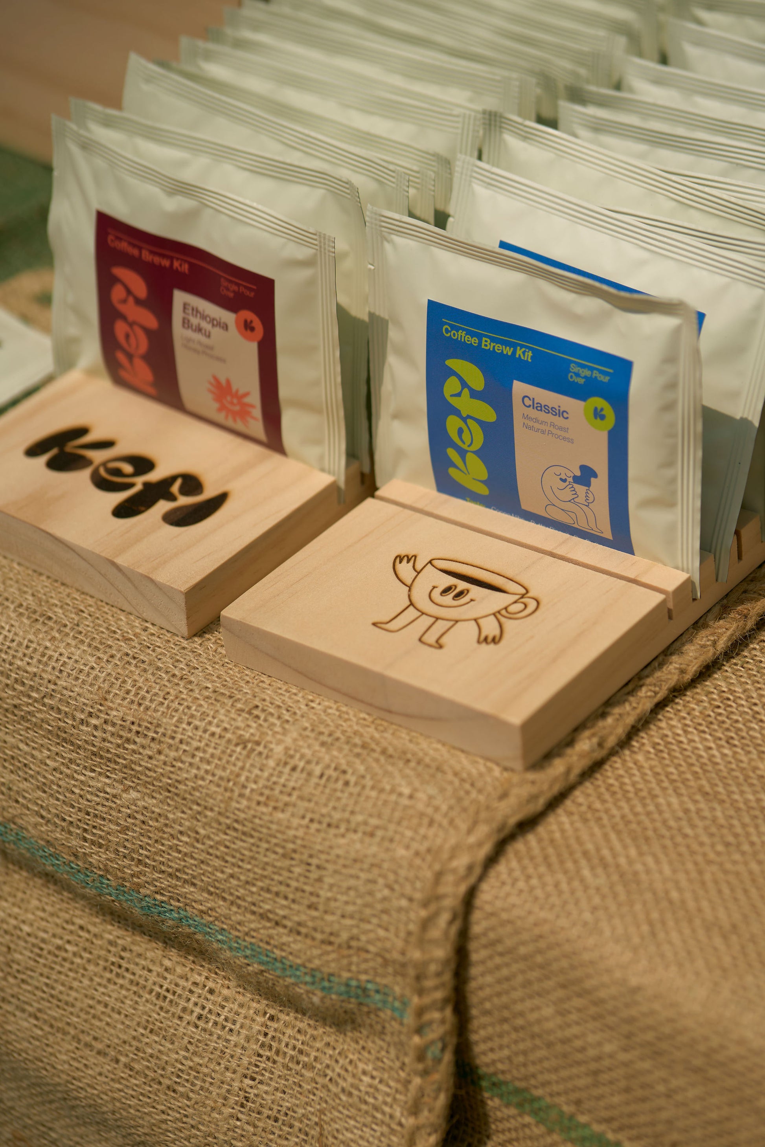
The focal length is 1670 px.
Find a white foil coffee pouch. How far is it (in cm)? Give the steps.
Pixel: (537, 390)
Endpoints: (372, 280), (699, 503)
Apparent span = sqrt((699 - 372)**2 + (503 - 280)**2) = 396 px
True span ~ 12.9 cm
Depth = focal length * true span / apparent span = 1670 * 12.9 / 396 = 54.4 cm
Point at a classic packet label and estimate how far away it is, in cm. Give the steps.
Pixel: (529, 423)
Endpoints: (428, 302), (632, 552)
Apparent span = sqrt((632 - 428)**2 + (552 - 302)**2) = 323 px
True span ~ 10.6 cm
Depth = focal length * true span / apparent span = 1670 * 10.6 / 323 = 54.8 cm
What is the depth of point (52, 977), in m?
0.58
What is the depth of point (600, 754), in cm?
51.0
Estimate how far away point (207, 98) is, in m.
0.63
